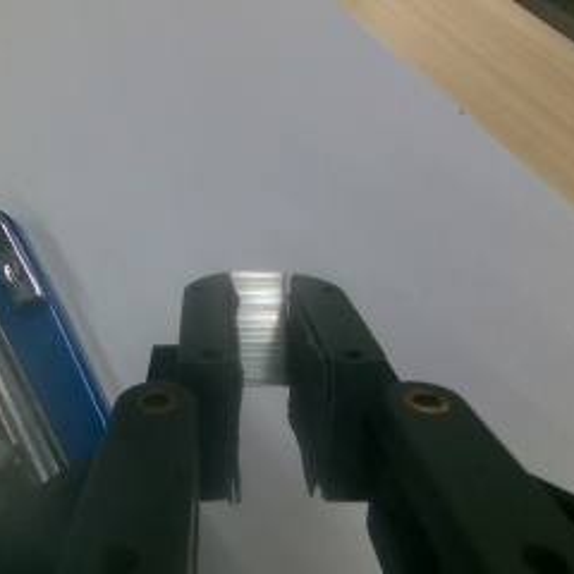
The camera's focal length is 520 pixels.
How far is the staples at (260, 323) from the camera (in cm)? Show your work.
Actual size ≈ 2.3 cm
Endpoints: (260, 271), (260, 383)
Apparent size = 383 − 271 = 112 px
Depth = focal length × actual size / apparent size = 520 × 2.3 / 112 = 10.7 cm
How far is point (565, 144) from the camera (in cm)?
22.7
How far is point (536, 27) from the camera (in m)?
0.260
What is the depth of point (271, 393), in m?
0.158
